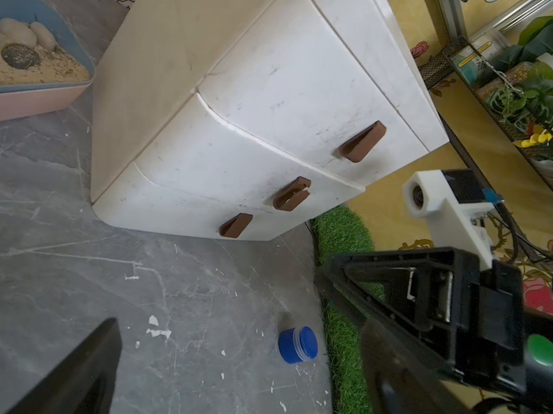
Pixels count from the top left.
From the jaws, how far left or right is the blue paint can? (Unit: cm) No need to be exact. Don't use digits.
Seven centimetres right
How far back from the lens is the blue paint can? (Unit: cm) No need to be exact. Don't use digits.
Thirty-two centimetres
